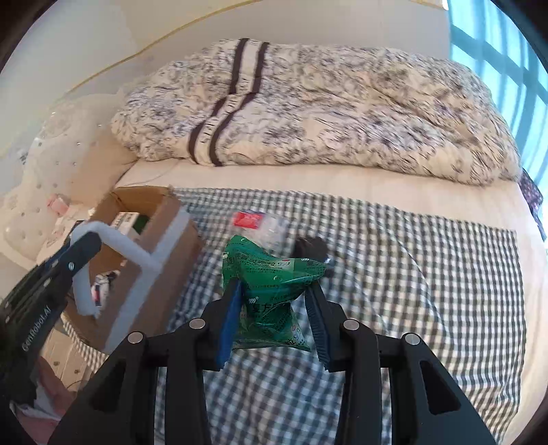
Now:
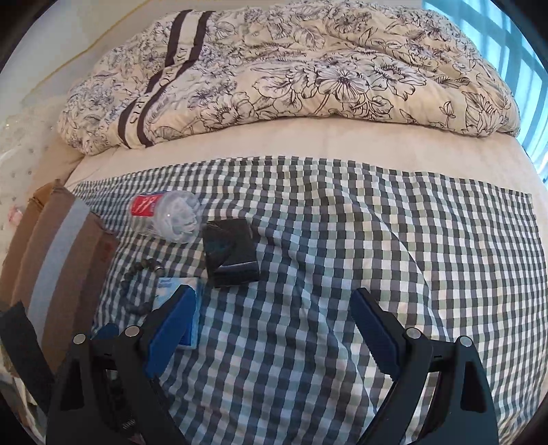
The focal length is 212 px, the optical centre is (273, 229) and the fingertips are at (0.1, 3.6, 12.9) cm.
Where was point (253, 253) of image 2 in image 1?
[326, 260]
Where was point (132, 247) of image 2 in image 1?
[222, 249]
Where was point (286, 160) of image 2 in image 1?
[344, 200]
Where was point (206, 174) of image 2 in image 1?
[285, 202]
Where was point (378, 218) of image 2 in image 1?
[401, 244]
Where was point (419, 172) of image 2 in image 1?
[429, 215]
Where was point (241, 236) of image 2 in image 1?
[321, 250]
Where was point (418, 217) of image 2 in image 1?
[425, 245]
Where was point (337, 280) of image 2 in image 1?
[375, 279]
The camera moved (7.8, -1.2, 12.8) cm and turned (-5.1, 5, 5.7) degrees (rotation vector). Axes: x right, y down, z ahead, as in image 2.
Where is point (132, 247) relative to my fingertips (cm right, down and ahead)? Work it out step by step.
Same point in image 1: (222, 249)
Lens distortion: too large to triangulate
Depth ~ 26.1 cm
Right of the camera ~ -21.0 cm
Down from the camera ~ 2.6 cm
Offset = (right, down, depth) - fingertips = (-21.0, 2.6, 26.1) - (0.1, 3.6, 12.9) = (-21.1, -1.0, 13.2) cm
Would closing now pinch that exact spot? no
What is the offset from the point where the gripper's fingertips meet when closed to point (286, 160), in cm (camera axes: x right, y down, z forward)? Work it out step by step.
Same point in image 1: (344, 200)
Lens distortion: too large to triangulate
Depth ~ 27.1 cm
Right of the camera ~ 1.7 cm
Down from the camera ~ -9.3 cm
Offset = (right, down, depth) - fingertips = (1.7, -9.3, 27.1) - (0.1, 3.6, 12.9) = (1.6, -12.9, 14.2) cm
Would closing now pinch that exact spot? no
